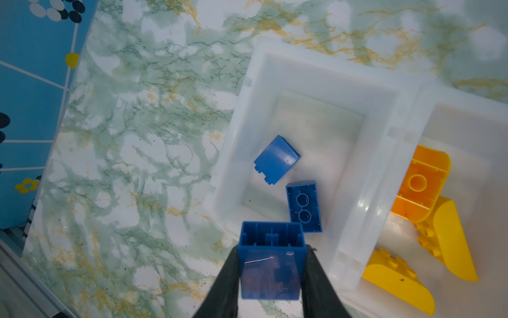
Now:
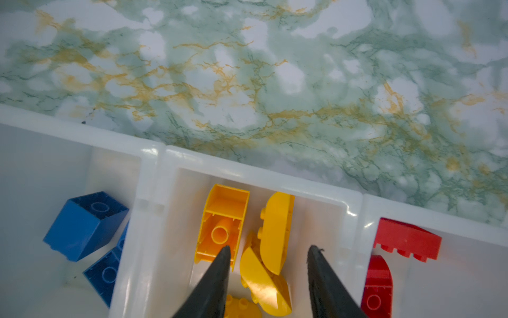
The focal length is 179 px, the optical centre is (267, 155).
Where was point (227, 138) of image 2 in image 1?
hidden
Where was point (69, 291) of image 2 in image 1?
[245, 209]
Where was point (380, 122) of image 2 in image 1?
out of view
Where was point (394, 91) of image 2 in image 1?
out of view
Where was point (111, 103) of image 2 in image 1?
hidden
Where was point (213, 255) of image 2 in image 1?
[409, 200]
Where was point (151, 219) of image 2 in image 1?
[401, 145]
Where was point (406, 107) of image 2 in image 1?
out of view
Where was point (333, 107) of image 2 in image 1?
out of view
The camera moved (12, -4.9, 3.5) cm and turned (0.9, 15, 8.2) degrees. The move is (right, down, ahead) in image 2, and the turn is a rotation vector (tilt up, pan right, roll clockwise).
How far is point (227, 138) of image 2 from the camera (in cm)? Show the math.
Match in image 1: hidden, so can't triangulate
Depth by eye ~ 18.1 cm
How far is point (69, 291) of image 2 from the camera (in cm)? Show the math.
Match in image 1: (245, 209)
Lens distortion: small, but non-square pixels can throw off triangulation
Depth by eye ~ 17.4 cm
